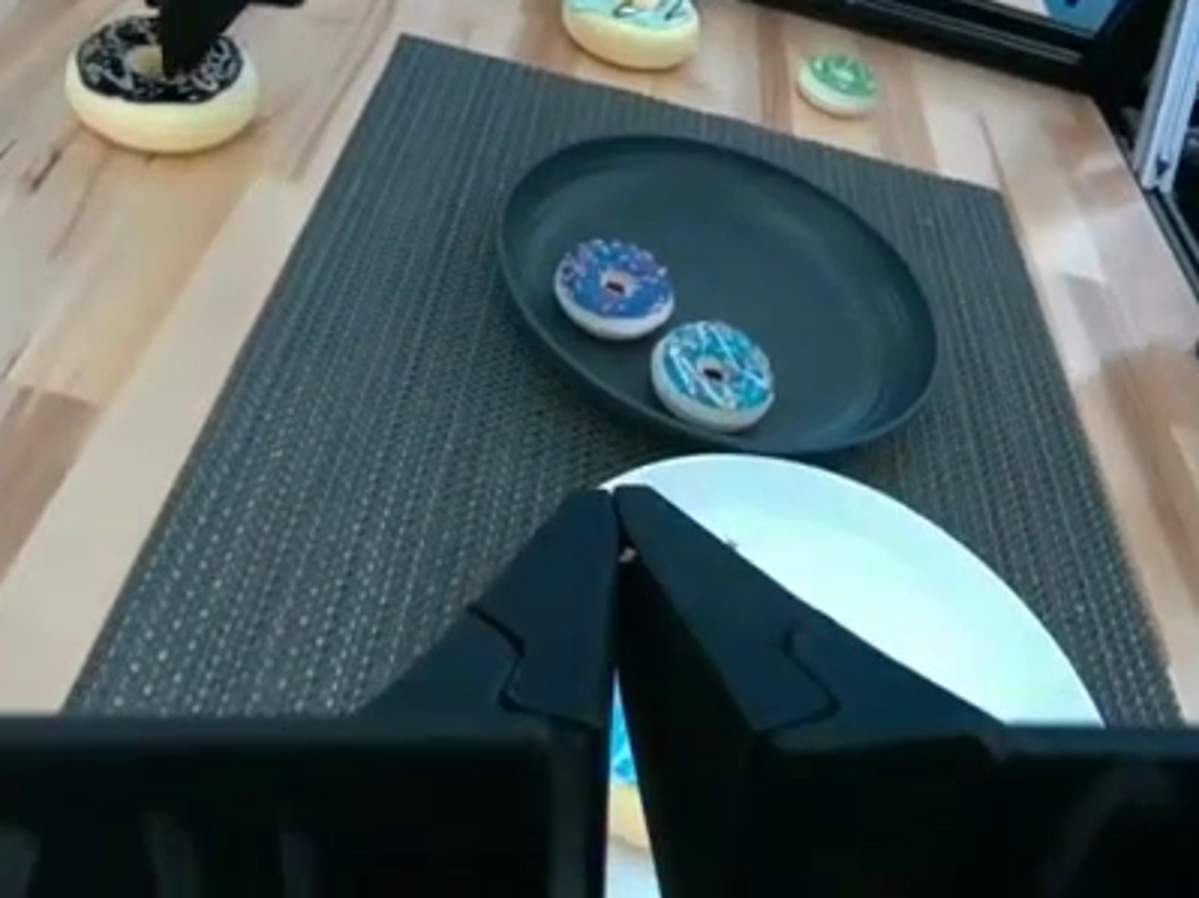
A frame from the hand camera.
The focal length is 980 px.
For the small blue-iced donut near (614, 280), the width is 4.9 centimetres.
